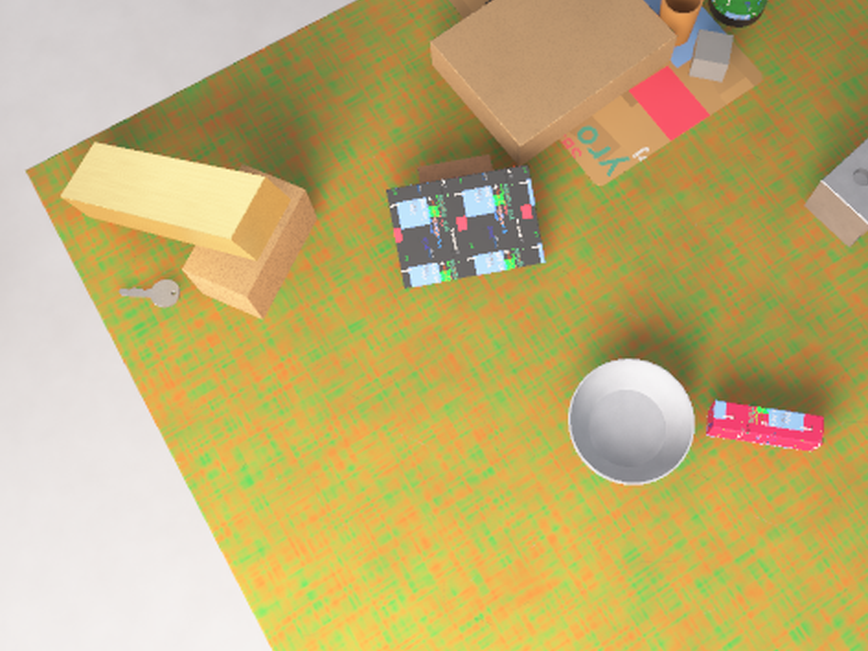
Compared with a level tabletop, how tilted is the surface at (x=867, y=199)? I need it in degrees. 0
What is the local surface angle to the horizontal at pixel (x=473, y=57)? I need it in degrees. 0
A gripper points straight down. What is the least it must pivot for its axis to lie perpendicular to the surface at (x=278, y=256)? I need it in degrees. 89
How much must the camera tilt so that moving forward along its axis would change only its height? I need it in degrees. 17
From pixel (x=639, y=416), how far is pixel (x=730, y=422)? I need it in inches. 3.3
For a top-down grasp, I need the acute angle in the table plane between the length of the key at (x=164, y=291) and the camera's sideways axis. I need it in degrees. 13
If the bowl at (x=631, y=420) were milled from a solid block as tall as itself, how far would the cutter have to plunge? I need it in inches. 1.3
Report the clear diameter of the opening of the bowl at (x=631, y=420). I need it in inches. 4.2
